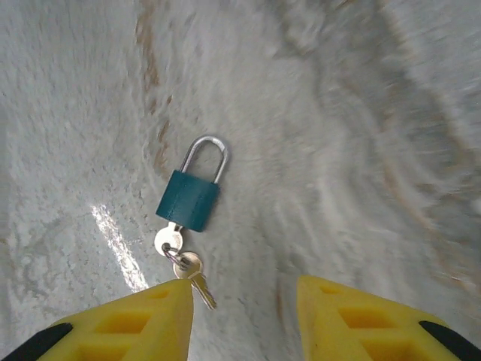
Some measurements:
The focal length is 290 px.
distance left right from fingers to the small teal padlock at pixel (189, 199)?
Left 0.027 metres.
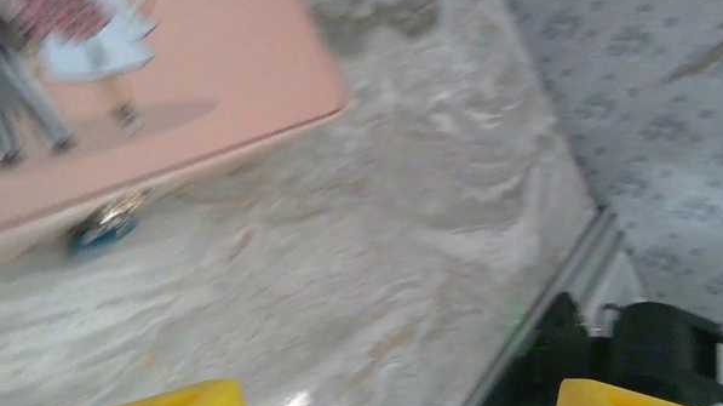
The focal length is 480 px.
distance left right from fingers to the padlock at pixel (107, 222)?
Left 0.107 metres.
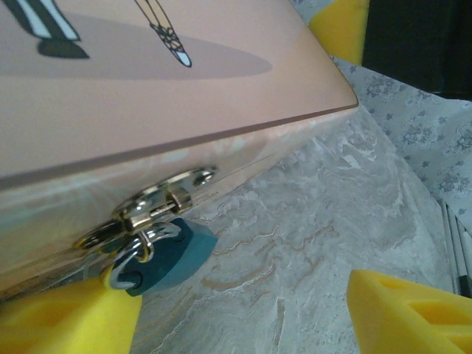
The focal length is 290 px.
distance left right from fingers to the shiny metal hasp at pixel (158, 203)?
Left 0.017 metres.
